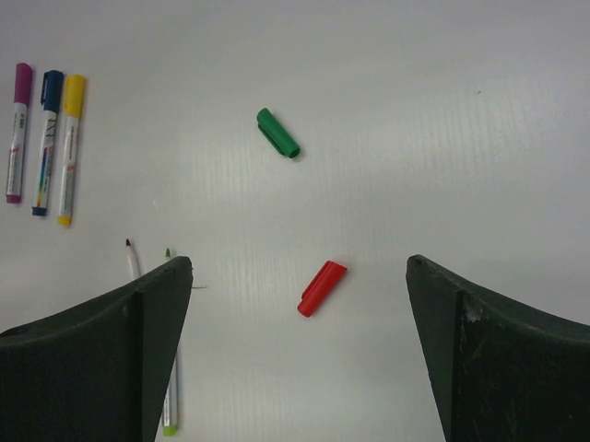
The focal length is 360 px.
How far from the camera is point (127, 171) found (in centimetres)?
30.7

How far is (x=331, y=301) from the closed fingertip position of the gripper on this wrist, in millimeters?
98

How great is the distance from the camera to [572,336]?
6.5 centimetres

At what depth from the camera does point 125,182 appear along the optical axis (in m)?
0.31

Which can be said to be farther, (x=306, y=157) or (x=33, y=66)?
(x=33, y=66)

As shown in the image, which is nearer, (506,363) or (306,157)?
(506,363)

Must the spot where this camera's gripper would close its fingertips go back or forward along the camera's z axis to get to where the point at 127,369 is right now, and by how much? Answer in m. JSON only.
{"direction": "back", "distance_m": 0.055}

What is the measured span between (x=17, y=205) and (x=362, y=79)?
34.2cm

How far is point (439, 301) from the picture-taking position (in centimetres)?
11.5

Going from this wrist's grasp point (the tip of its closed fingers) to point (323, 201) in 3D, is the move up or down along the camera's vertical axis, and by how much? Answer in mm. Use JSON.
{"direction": "up", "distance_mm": 33}

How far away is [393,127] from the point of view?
0.787ft

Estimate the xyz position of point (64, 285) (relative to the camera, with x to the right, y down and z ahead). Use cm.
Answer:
(-20.8, 5.3, 31.3)

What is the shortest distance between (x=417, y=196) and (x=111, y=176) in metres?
0.25

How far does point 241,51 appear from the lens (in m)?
0.29

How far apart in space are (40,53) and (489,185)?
433 millimetres

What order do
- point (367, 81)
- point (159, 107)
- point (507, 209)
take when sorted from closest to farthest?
point (507, 209)
point (367, 81)
point (159, 107)

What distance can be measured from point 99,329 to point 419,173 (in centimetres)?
20.1

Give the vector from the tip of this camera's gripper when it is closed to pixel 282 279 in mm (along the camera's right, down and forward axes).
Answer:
(-12, 21, 102)

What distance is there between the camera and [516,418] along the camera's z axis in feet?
0.25

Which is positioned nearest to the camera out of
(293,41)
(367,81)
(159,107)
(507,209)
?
(507,209)

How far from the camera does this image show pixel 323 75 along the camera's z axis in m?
0.26

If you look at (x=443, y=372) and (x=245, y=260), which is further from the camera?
(x=245, y=260)

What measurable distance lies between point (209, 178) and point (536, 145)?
221 mm

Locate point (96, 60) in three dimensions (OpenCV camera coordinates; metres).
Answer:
(-0.193, -0.156, 0.337)

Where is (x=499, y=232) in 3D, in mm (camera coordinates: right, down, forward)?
(117, 4, 212)

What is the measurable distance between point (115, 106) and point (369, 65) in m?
0.23

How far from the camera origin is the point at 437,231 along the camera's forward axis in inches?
8.79
